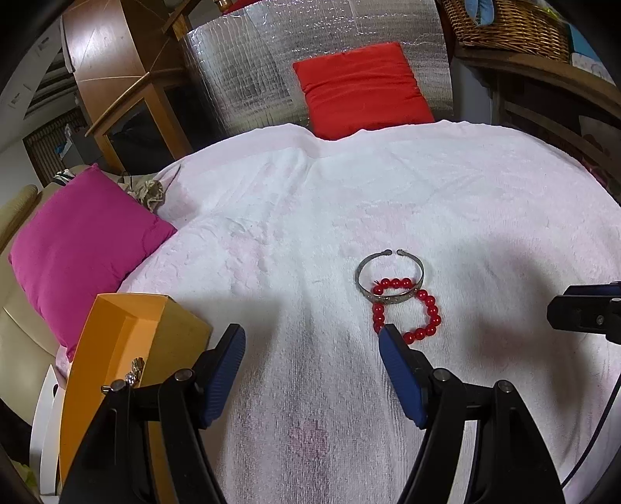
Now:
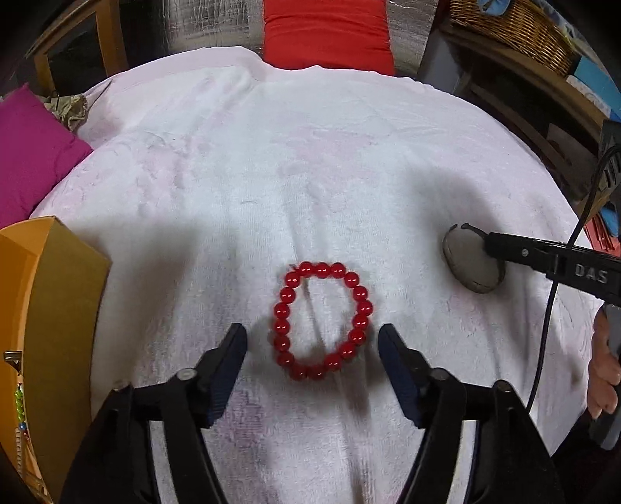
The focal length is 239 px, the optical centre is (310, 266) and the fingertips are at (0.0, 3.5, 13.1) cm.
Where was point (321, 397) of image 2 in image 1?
[371, 425]
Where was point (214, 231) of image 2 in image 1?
[293, 305]
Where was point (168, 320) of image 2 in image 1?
[260, 371]
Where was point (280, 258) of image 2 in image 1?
[343, 325]
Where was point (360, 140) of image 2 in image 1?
[404, 211]
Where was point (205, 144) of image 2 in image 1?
[279, 231]
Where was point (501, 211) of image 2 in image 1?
[538, 244]
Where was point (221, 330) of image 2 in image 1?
[299, 377]
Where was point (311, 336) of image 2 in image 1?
[368, 380]
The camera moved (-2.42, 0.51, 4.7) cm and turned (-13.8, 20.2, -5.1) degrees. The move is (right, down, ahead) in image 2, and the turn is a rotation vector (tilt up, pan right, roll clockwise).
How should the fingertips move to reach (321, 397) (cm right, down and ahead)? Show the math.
In image 1: (371, 425)
Lens distortion: too large to triangulate
Estimated depth ~ 11.1 cm
Right of the camera ~ 0.6 cm
Down from the camera ~ 6.9 cm
From the fingertips = (right, down, depth) - fingertips = (0.6, 6.9, 11.1) - (0.0, 3.5, 13.1) = (0.6, 3.4, -2.0) cm
Between the fingers? no
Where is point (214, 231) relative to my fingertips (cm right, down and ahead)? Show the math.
In image 1: (293, 305)
Lens distortion: too large to triangulate
Estimated depth ~ 15.8 cm
Right of the camera ~ -6.7 cm
Down from the camera ~ -2.5 cm
From the fingertips = (right, down, depth) - fingertips = (-6.7, -2.5, 15.8) - (0.0, 3.5, 13.1) = (-6.7, -6.0, 2.7) cm
Between the fingers? no
